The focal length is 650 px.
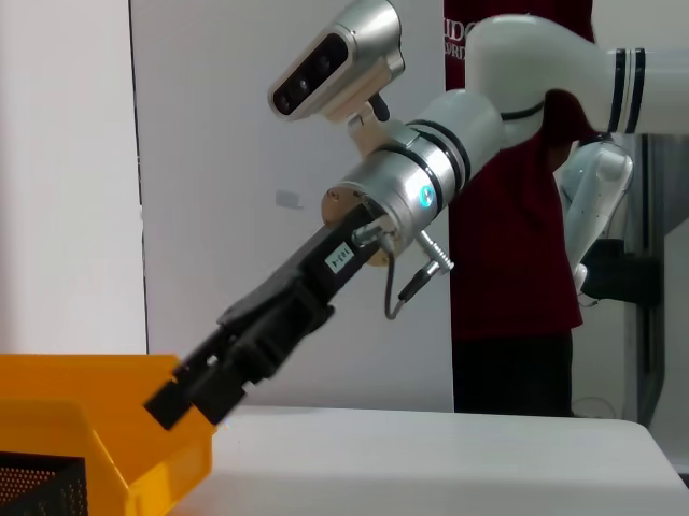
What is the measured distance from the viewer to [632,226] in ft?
6.067

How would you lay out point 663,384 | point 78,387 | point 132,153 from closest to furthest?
1. point 78,387
2. point 132,153
3. point 663,384

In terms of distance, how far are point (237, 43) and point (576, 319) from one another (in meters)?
0.649

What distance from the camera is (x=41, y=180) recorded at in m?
0.669

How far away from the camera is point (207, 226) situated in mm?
852

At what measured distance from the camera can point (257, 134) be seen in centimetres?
83.6

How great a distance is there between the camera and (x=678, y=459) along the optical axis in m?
1.790

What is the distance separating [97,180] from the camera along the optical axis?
0.768 m

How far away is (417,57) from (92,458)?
1.948 ft

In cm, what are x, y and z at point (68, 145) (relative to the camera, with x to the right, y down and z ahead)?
(-29.1, -12.5, 71.5)

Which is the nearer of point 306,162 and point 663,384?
point 306,162

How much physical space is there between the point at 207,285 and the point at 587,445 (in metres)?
0.487

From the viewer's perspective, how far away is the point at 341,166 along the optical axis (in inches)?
32.40

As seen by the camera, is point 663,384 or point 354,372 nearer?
point 354,372

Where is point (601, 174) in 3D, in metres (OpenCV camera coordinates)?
(0.627, -0.205, 1.571)

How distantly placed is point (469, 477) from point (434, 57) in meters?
0.493

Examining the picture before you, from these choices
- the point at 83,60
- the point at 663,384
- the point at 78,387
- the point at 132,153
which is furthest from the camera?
the point at 663,384

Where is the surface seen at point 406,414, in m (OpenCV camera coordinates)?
(0.081, 0.181, 0.771)

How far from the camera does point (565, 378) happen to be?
3.351 feet

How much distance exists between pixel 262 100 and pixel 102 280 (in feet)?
0.968

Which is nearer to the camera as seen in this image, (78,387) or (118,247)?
(78,387)

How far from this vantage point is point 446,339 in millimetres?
815

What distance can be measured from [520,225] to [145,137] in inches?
21.86
